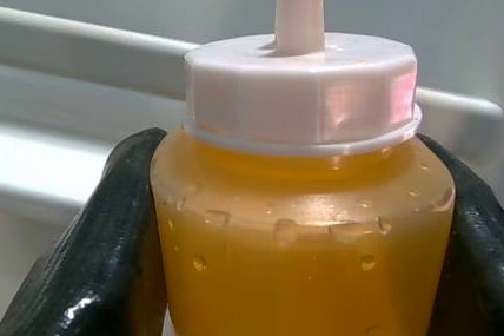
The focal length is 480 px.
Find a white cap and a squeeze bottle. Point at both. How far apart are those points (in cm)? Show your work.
White cap: pixel (306, 91), depth ≈ 5.8 cm
Squeeze bottle: pixel (304, 204), depth ≈ 5.9 cm
Difference across the image ≈ 1.4 cm
Depth difference = 5.9 - 5.8 = 0.1 cm
Straight-line distance = sqrt(difference across the image^2 + depth difference^2) = sqrt(1.4^2 + 0.1^2) = 1.4 cm
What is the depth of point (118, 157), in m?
0.079
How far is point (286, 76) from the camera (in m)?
0.058
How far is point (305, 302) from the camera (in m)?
0.061
